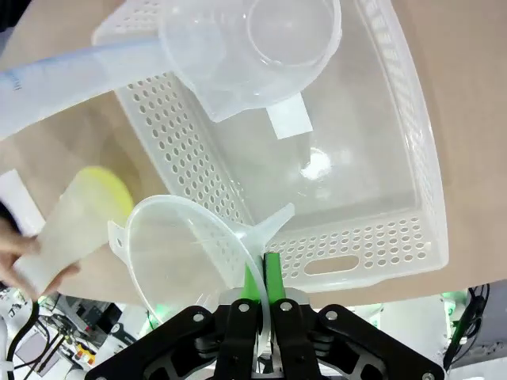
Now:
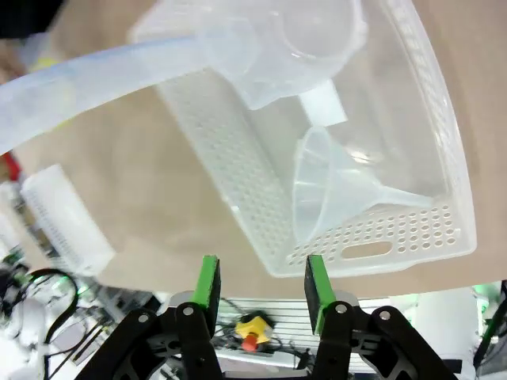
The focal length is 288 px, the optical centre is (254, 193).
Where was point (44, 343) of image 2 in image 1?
[7, 357]
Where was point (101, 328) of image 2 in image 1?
[62, 337]
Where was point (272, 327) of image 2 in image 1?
hidden
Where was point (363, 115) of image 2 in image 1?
[329, 125]
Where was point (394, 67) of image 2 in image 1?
[365, 75]
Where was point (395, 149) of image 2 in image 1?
[363, 160]
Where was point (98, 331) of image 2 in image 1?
[60, 340]
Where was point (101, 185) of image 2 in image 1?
[56, 193]
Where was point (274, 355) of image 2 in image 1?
hidden
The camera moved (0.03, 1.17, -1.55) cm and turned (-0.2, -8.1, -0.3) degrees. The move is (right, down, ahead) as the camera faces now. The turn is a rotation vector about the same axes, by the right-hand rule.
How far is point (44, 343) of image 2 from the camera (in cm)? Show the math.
In image 1: (7, 357)
Lens distortion: too large to triangulate
Depth ≈ 54.4 cm
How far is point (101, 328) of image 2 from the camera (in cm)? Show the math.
In image 1: (62, 337)
Lens distortion: too large to triangulate
Depth ≈ 189.8 cm
